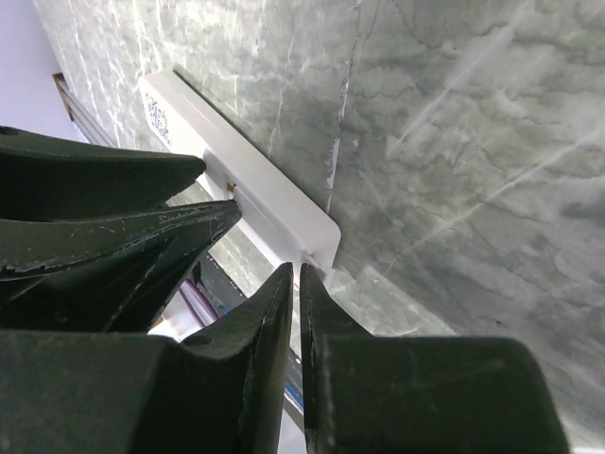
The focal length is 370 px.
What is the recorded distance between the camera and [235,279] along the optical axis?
308mm

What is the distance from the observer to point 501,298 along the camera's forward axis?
110mm

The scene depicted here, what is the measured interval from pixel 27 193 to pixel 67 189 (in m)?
0.013

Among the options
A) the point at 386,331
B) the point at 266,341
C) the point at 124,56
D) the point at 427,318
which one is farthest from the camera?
the point at 124,56

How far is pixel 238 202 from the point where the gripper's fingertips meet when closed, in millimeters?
46

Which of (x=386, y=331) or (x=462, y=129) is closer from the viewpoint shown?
(x=462, y=129)

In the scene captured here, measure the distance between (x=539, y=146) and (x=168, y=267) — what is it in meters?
0.138

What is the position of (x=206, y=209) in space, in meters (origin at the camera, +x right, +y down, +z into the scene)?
(-0.043, -0.006, 0.154)

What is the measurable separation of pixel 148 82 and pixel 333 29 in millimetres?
131

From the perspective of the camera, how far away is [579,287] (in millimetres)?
91

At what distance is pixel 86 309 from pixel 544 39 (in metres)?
0.156

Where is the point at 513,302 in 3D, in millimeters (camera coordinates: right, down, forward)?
(60, 22, 108)

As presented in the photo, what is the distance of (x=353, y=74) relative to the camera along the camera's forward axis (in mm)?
115

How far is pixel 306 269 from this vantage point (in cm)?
13.3

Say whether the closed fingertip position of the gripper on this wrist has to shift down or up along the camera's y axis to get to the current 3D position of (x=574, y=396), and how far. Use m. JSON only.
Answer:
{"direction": "down", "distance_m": 0.031}

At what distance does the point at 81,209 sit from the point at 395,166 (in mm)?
128

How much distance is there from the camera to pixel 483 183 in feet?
0.322

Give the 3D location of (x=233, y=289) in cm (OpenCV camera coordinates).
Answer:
(-6.6, 5.6, 32.3)

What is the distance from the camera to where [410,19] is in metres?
0.093

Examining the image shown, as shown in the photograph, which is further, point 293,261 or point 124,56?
point 124,56

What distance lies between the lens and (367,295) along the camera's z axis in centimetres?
16.6

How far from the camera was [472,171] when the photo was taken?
9.9 centimetres

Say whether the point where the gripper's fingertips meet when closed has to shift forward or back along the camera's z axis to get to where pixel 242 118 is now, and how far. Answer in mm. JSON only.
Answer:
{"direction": "forward", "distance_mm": 31}

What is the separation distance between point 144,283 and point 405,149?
11.3 cm

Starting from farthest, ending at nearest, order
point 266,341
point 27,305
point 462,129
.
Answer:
1. point 27,305
2. point 462,129
3. point 266,341

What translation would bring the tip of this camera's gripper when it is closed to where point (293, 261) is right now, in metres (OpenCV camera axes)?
(-0.001, -0.003, 0.007)

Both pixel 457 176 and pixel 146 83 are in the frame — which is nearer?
pixel 457 176
